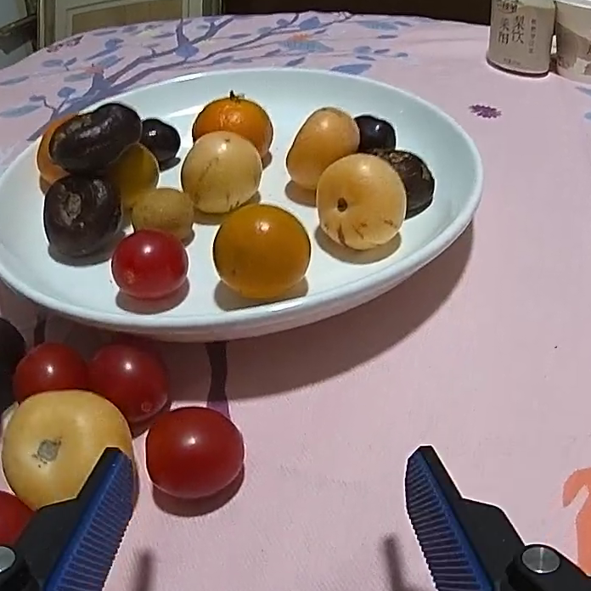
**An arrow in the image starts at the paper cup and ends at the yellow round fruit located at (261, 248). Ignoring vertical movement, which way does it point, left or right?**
left

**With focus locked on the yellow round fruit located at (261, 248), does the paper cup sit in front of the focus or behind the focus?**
behind the focus

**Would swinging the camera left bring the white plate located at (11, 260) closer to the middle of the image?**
yes

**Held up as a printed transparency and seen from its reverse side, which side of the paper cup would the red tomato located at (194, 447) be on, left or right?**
right

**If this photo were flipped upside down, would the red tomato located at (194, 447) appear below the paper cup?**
no

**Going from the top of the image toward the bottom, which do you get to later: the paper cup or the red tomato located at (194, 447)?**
the red tomato

